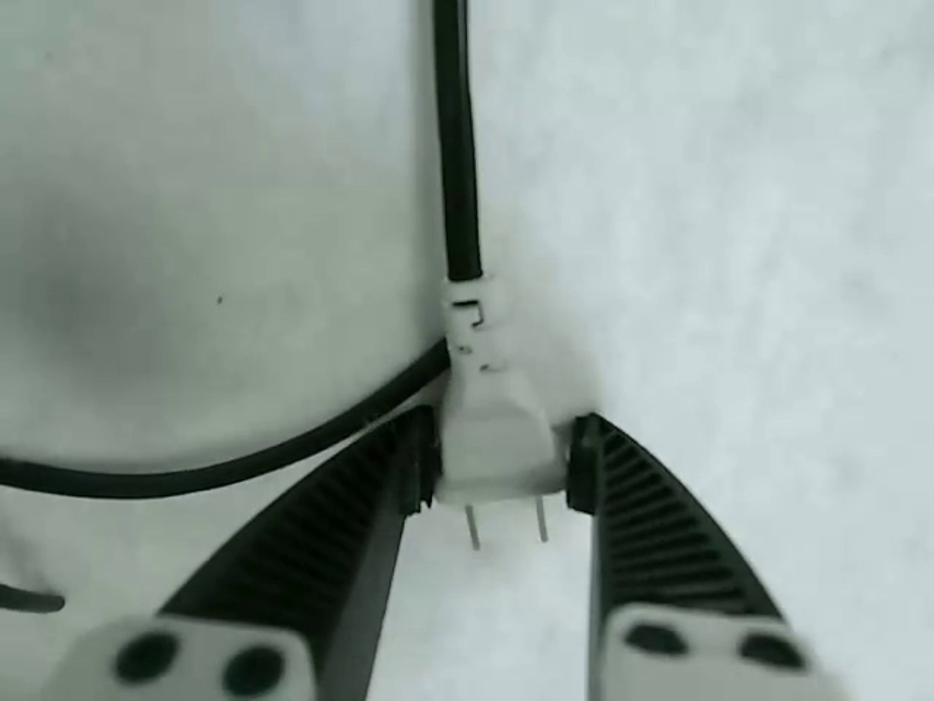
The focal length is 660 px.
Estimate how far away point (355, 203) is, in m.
0.10
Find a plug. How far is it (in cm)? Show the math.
Location: (498, 437)
Edge pixels: (500, 291), (500, 498)
Size in the image = 498 - 291 = 207 px
Physical size: about 3.7 cm
Distance = focal length * physical size / size in the image = 660 * 3.7 / 207 = 11.8 cm
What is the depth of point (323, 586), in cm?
8.8
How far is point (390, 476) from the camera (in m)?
0.11
